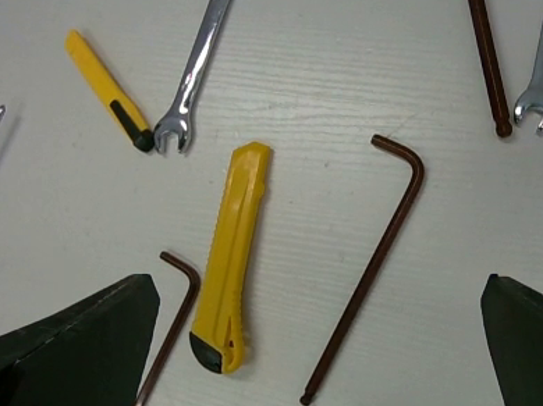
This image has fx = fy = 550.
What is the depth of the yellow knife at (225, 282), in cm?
29.7
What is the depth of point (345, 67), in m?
0.30
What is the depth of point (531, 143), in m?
0.27
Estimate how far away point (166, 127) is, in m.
0.33
